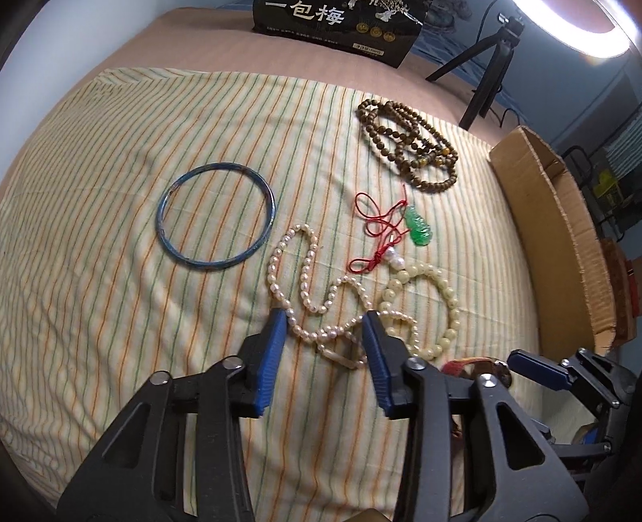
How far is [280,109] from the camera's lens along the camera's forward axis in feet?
0.566

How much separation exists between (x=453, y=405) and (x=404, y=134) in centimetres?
20.4

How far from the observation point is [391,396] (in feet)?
0.222

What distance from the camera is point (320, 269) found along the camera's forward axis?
136 millimetres

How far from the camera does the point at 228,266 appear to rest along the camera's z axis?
12.4 centimetres

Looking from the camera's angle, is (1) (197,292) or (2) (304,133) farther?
(2) (304,133)

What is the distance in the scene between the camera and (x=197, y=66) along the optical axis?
7.00 inches

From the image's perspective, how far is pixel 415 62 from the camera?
12.70 inches

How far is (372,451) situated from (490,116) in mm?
517

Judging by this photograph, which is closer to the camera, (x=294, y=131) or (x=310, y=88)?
(x=294, y=131)

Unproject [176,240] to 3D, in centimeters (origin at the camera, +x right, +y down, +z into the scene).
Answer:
(-8.0, -1.1, 12.0)

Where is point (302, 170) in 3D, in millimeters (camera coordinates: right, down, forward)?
(-12, -60, 156)

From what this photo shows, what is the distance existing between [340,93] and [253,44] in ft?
0.510

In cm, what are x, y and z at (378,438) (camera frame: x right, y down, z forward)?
(3.2, 9.9, 11.0)

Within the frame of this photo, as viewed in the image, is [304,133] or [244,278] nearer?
[244,278]

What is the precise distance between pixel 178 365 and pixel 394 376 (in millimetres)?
100

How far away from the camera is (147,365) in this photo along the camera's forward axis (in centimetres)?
9.5

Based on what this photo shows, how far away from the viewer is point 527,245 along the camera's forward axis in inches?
7.26

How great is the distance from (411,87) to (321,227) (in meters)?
0.273

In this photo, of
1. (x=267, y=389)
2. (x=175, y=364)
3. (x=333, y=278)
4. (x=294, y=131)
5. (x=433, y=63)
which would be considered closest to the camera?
(x=267, y=389)

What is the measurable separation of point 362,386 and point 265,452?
0.207ft

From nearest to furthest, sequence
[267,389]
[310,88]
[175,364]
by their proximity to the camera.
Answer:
[267,389]
[175,364]
[310,88]

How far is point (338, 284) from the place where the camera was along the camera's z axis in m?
0.133
